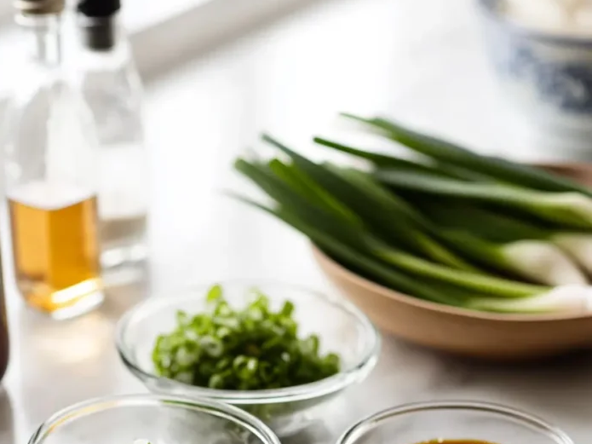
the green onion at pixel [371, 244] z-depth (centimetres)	88.5
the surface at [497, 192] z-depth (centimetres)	90.0
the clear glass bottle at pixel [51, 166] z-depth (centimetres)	87.8
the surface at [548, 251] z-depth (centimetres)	88.6
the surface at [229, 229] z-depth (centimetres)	100.1
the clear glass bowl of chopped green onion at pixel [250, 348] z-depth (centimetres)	79.5
